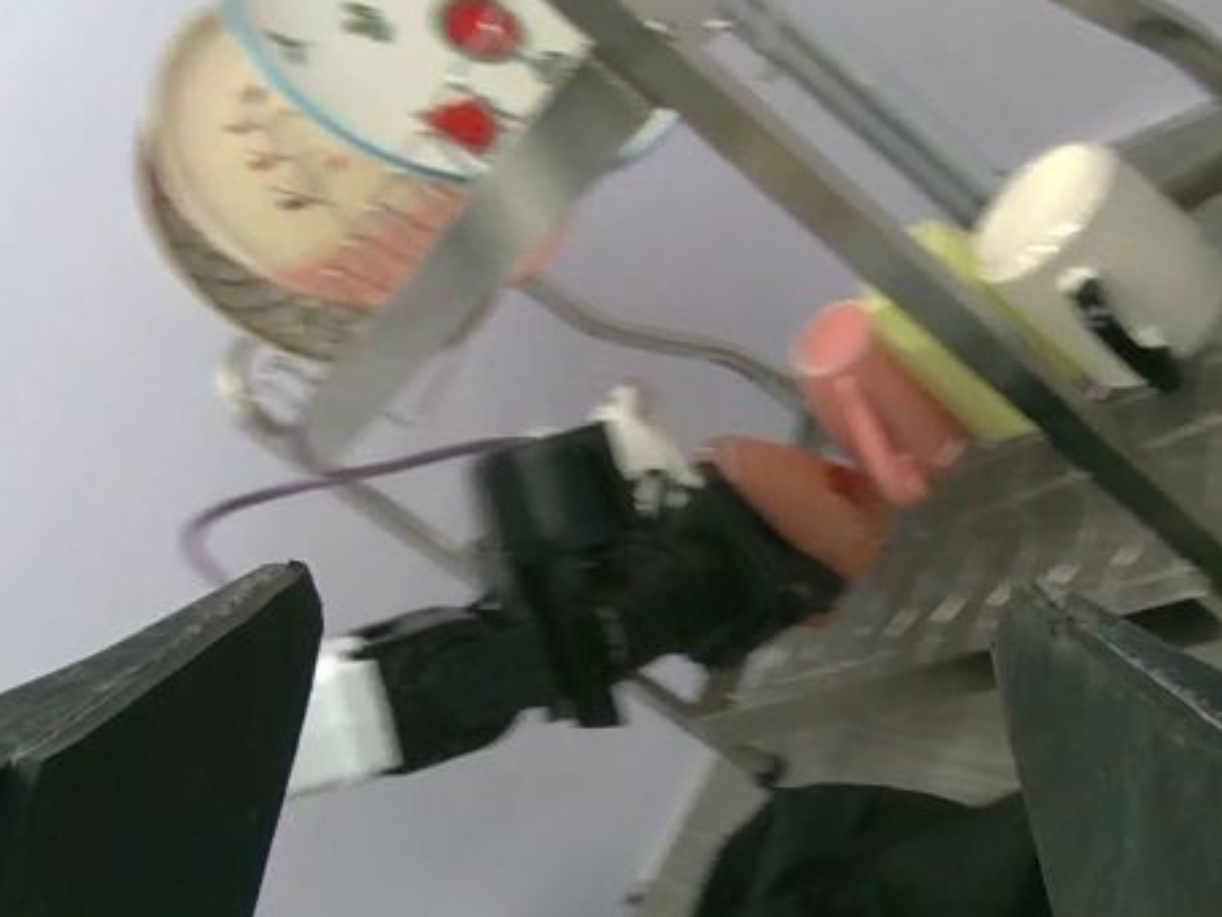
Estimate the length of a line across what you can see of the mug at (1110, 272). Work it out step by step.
Real size ≈ 12.3 cm
Endpoints: (1007, 183), (1199, 348)
Size in pixels = sqrt((1199 - 1007)^2 + (348 - 183)^2) = 253 px
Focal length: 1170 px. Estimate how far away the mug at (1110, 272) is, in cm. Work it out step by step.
Distance from the camera = focal length * real size / size in pixels = 1170 * 12.3 / 253 = 56.9 cm
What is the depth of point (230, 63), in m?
0.549
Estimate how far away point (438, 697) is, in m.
0.481
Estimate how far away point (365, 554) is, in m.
0.814
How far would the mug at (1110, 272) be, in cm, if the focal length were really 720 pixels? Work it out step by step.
Distance from the camera = focal length * real size / size in pixels = 720 * 12.3 / 253 = 35.0 cm
